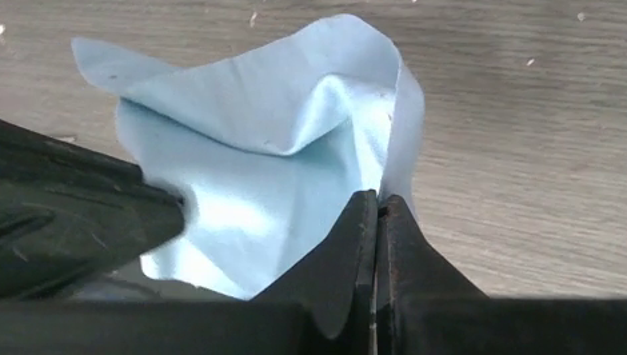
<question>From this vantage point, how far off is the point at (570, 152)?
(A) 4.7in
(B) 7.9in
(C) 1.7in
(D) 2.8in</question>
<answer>B</answer>
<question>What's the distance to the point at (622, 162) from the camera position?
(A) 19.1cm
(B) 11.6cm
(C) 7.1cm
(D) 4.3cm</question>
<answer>A</answer>
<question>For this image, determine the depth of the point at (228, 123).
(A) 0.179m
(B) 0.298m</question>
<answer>A</answer>
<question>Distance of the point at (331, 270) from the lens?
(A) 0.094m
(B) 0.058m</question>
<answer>A</answer>
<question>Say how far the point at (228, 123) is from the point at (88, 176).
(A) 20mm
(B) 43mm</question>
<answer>B</answer>
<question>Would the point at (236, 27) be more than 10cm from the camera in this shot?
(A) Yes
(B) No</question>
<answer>A</answer>
